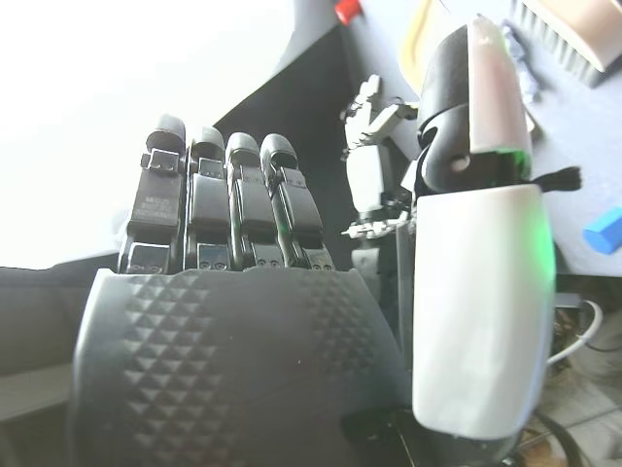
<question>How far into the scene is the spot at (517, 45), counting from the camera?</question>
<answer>~25.1 centimeters.</answer>
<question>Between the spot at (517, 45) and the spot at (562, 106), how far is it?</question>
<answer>~6.5 centimeters.</answer>
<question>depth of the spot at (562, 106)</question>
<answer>~25.4 centimeters.</answer>
